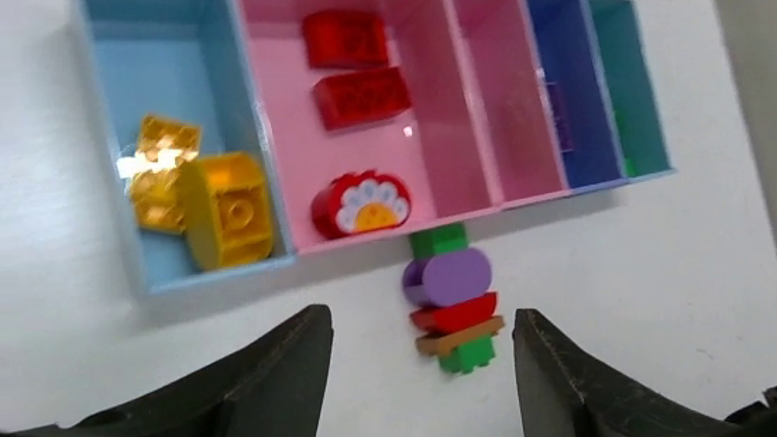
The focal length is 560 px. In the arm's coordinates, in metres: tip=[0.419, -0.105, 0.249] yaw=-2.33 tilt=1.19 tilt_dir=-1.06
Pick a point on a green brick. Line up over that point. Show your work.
Green brick: at (446, 238)
Where the gripper would land: (209, 348)
Error right in the image ≈ 0.151 m
Error up in the image ≈ 0.083 m
Image right, in the arm's axes = (cos(yaw), sin(yaw)) = (cos(-2.33), sin(-2.33)) = (-0.688, -0.725)
Image up, in the arm's axes = (-sin(yaw), cos(yaw)) = (0.725, -0.688)
Move = error right × image right + error up × image up = 0.151 × (-0.688, -0.725) + 0.083 × (0.725, -0.688) = (-0.044, -0.167) m
Target = tip + move = (0.419, -0.105) + (-0.044, -0.167) = (0.375, -0.272) m
Length of the move = √((-0.044)² + (-0.167)²) = 0.173 m
Lined up before the move (within 0.02 m)? 0.173 ≥ 0.02, so no
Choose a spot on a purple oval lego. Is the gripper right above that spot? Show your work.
Purple oval lego: at (449, 279)
Where the gripper would land: (209, 348)
Error right in the image ≈ 0.154 m
Error up in the image ≈ 0.053 m
Image right, in the arm's axes = (cos(yaw), sin(yaw)) = (cos(-2.33), sin(-2.33)) = (-0.688, -0.725)
Image up, in the arm's axes = (-sin(yaw), cos(yaw)) = (0.725, -0.688)
Move = error right × image right + error up × image up = 0.154 × (-0.688, -0.725) + 0.053 × (0.725, -0.688) = (-0.068, -0.148) m
Target = tip + move = (0.419, -0.105) + (-0.068, -0.148) = (0.351, -0.253) m
Length of the move = √((-0.068)² + (-0.148)²) = 0.163 m
Lined up (within 0.02 m)? 0.163 ≥ 0.02, so no
